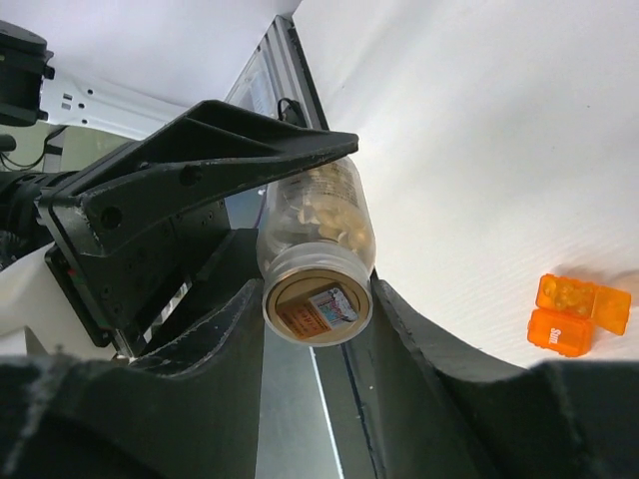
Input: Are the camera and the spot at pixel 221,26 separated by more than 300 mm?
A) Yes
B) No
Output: A
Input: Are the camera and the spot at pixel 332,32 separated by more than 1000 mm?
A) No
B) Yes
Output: A
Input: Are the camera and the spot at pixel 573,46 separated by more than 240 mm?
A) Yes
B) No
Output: A
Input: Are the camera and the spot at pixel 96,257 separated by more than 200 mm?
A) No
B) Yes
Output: A
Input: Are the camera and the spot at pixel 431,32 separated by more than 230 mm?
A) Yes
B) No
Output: A
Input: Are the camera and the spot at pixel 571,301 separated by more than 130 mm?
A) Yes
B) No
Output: A
